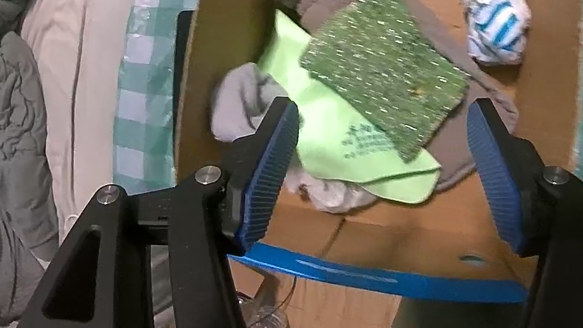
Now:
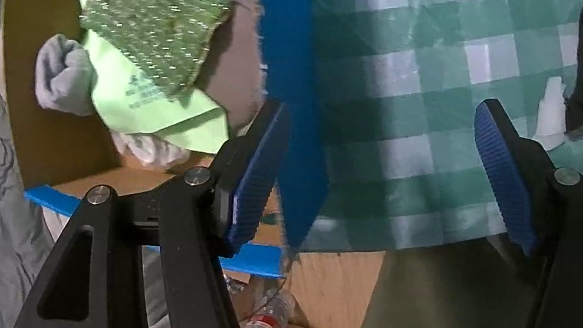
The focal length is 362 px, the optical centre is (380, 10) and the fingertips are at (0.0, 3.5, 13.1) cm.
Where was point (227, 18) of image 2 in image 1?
[466, 92]
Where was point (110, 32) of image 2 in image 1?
[341, 80]
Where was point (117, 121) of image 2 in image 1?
[317, 166]
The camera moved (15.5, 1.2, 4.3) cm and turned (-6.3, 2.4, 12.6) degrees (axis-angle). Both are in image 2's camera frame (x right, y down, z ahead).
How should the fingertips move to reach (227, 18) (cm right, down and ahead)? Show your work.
In image 1: (466, 92)
Lens distortion: small
With the camera's turn undone = (466, 92) rotated by (6.3, -2.4, -12.6) degrees = (460, 32)
Parallax in x = 460 - 227 = 233 px
Pixels from centre = 460 - 380 = 80 px
Depth = (focal length * move right - pixels from centre * move ahead) / parallax = (362 * 15.5 - 80 * 4.3) / 233 = (5611 - 344) / 233 = 5267 / 233 = 22.6 cm
Right of the camera ≈ -10.2 cm
Down from the camera ≈ 0.6 cm
Offset = (right, down, depth) - fingertips = (-10.2, 0.6, 22.6) - (0.0, 3.5, 13.1) = (-10.2, -2.9, 9.5) cm
Between the fingers? no
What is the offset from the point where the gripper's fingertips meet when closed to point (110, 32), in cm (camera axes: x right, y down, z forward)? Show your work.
In image 1: (341, 80)
Lens distortion: too large to triangulate
Depth ≈ 19.3 cm
Right of the camera ≈ -18.1 cm
Down from the camera ≈ 1.5 cm
Offset = (right, down, depth) - fingertips = (-18.1, 1.5, 19.3) - (0.0, 3.5, 13.1) = (-18.1, -2.0, 6.2) cm
Between the fingers? no
